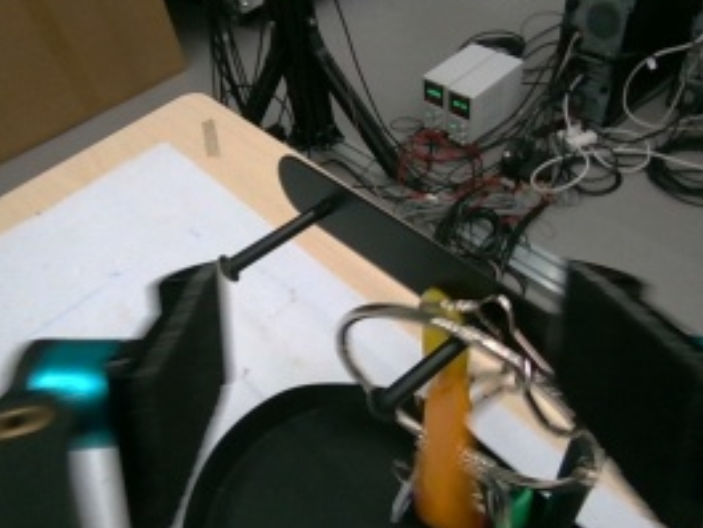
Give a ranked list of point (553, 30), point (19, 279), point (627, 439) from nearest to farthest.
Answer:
point (627, 439) < point (19, 279) < point (553, 30)

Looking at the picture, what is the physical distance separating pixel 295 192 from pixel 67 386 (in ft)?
0.443

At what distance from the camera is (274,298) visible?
15.88 inches

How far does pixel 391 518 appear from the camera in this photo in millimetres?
294

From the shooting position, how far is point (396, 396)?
13.3cm

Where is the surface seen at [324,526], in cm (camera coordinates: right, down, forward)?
(-1.4, 13.7, 29.6)

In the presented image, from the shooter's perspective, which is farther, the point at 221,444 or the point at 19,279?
the point at 19,279

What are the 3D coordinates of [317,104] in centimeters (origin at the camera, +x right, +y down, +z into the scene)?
(-8.9, -40.5, 147.8)

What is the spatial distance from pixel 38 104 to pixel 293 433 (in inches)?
68.91

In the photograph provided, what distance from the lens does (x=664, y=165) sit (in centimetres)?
137.4

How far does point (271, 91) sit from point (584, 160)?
2.531ft

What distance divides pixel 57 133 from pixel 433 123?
1170mm

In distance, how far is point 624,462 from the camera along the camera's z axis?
0.085 metres

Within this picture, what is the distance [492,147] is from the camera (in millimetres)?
1530

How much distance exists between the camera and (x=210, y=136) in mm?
582

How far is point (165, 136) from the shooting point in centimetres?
59.6

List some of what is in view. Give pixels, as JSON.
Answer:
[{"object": "green tag", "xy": [513, 518]}, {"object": "orange tag", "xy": [447, 457]}]

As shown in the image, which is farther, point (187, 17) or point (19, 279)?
point (187, 17)
